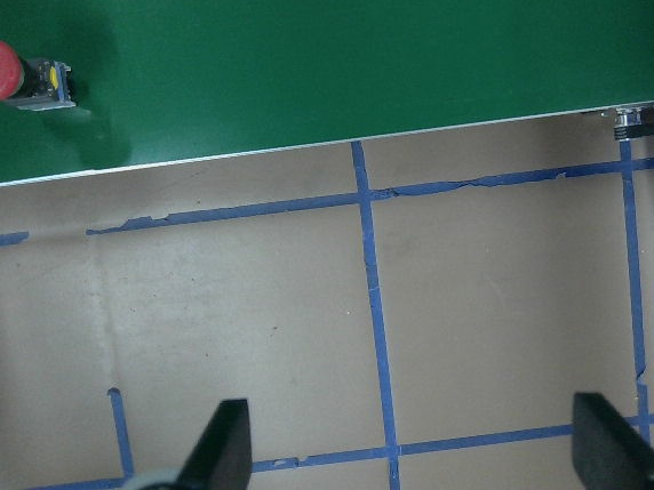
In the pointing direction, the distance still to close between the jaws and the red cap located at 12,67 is 19.1 cm.
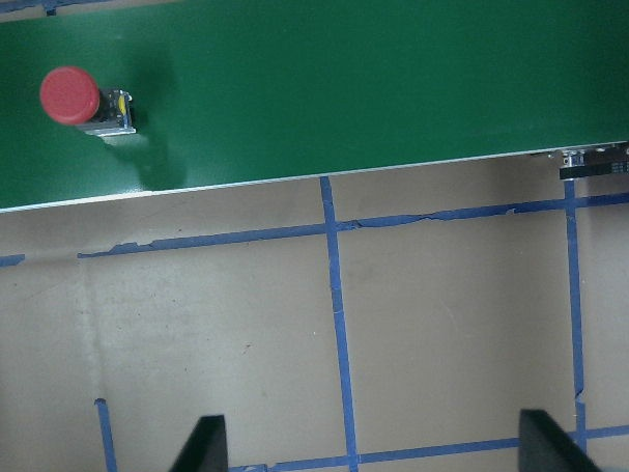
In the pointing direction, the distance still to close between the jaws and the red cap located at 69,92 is 18.7 cm.
